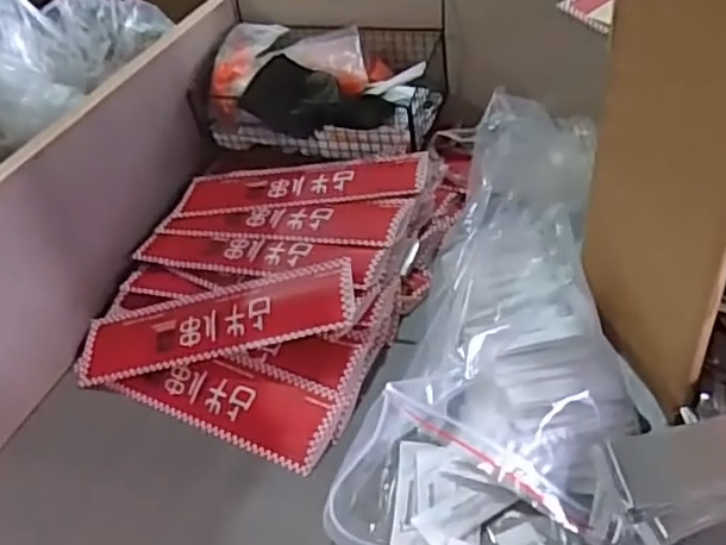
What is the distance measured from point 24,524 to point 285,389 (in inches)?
8.98

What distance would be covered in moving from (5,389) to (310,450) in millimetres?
281

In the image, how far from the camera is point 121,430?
643 mm

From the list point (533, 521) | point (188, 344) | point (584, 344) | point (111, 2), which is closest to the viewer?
point (533, 521)

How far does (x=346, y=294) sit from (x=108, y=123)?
0.951ft

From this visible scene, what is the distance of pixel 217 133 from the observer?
86.9cm

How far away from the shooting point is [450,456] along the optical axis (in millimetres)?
572

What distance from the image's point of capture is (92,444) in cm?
63.2

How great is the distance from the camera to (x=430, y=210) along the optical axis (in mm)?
772

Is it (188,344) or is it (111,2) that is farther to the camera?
(111,2)

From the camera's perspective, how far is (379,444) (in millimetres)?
591

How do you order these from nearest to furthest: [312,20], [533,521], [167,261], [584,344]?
1. [533,521]
2. [584,344]
3. [167,261]
4. [312,20]

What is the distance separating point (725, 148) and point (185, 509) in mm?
459

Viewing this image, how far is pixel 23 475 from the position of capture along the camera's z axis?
0.612 m

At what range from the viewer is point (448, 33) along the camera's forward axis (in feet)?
2.779

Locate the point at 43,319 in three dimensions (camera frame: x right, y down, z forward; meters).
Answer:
(-0.293, 0.043, 0.672)

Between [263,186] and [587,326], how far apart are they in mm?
372

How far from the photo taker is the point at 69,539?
560 millimetres

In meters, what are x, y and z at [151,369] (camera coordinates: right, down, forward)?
(-0.195, 0.090, 0.678)

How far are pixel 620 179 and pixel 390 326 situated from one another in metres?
0.252

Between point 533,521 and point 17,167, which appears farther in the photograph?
point 17,167

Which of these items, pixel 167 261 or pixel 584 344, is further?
pixel 167 261

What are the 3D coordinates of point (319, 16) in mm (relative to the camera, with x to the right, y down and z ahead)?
(-53, -310, 886)
